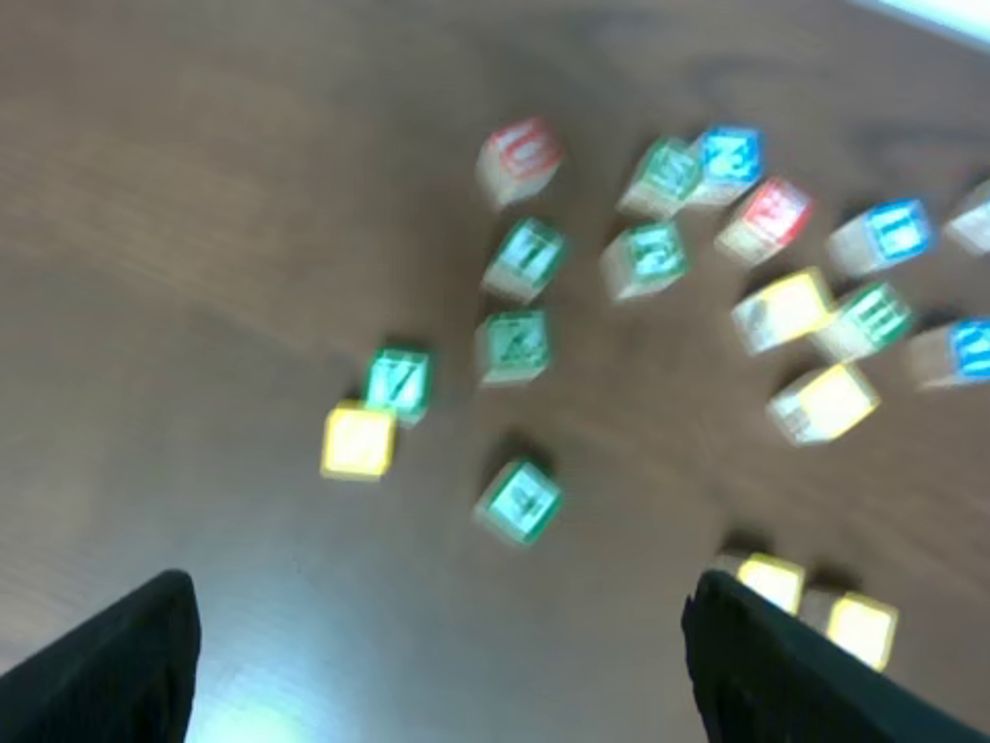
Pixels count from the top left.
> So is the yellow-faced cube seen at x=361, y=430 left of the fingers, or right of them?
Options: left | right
left
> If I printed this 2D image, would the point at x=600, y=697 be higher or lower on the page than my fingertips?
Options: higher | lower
lower
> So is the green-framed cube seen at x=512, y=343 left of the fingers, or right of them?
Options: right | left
right
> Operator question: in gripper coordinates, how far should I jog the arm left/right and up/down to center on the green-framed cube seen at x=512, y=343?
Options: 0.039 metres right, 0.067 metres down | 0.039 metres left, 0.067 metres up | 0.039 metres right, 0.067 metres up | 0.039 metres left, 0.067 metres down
0.039 metres right, 0.067 metres down
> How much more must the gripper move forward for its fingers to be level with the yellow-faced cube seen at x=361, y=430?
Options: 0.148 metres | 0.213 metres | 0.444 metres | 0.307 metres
0.213 metres
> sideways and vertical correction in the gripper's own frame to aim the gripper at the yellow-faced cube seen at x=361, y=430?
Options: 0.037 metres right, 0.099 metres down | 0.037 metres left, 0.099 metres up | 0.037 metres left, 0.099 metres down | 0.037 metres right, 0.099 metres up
0.037 metres left, 0.099 metres down
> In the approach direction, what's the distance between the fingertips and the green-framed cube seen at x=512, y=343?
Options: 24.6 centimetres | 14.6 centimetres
24.6 centimetres
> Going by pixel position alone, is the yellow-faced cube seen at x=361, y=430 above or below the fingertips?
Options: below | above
above
